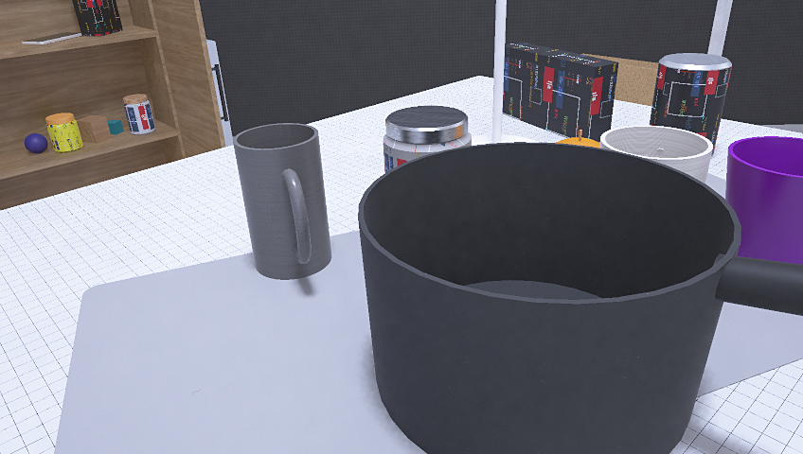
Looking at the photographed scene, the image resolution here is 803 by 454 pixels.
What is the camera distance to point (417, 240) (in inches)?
16.38

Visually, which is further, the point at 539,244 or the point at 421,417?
the point at 539,244

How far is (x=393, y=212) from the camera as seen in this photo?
387 mm

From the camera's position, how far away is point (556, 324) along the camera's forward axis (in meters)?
0.24

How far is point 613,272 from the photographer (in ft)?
1.38

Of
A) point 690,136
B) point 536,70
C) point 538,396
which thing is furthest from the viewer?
point 536,70

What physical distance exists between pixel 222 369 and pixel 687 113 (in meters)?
0.55

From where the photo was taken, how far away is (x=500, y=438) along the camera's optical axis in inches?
11.17

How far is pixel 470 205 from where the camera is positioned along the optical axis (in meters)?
0.43

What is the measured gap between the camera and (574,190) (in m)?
0.42

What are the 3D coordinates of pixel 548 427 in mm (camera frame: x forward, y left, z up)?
(273, -68, -93)

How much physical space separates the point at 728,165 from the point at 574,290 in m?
0.15

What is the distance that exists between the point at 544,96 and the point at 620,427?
1.912 ft

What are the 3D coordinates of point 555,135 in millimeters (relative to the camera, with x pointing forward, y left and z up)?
(780, -203, 120)

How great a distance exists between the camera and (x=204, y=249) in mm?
539

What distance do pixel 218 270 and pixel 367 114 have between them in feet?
1.52

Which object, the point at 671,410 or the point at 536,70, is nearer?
the point at 671,410
